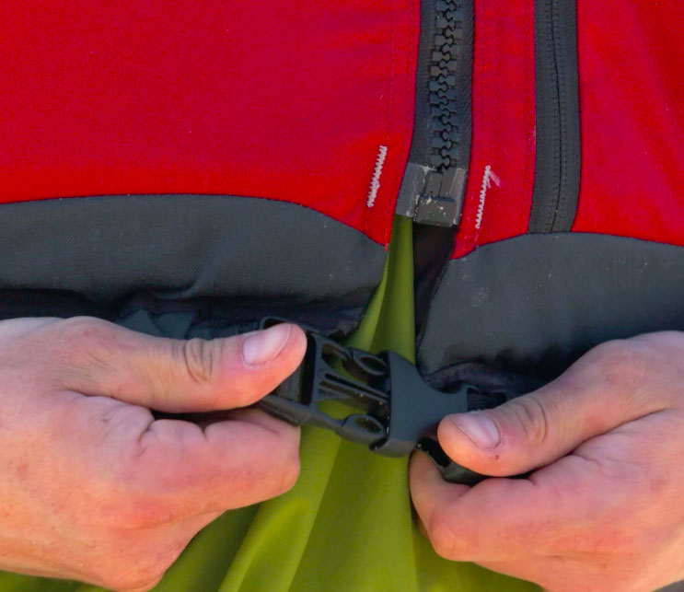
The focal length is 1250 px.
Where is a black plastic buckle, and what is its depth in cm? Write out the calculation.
Position in the image: (373, 401)
Opposite edges: (262, 326), (483, 477)
Apparent span = sqrt((483 - 262)**2 + (477 - 326)**2) = 268 px
Actual span ~ 7.0 cm
Distance from the camera = focal length * actual span / apparent span = 1250 * 7.0 / 268 = 32.6 cm
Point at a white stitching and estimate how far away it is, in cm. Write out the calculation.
Position in the image: (483, 192)
Opposite edges: (475, 229), (491, 167)
Apparent span = sqrt((491 - 475)**2 + (229 - 167)**2) = 64 px
Actual span ~ 1.8 cm
Distance from the camera = focal length * actual span / apparent span = 1250 * 1.8 / 64 = 35.2 cm
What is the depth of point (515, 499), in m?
0.318
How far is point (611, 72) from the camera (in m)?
0.350
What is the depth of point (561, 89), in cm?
34.4
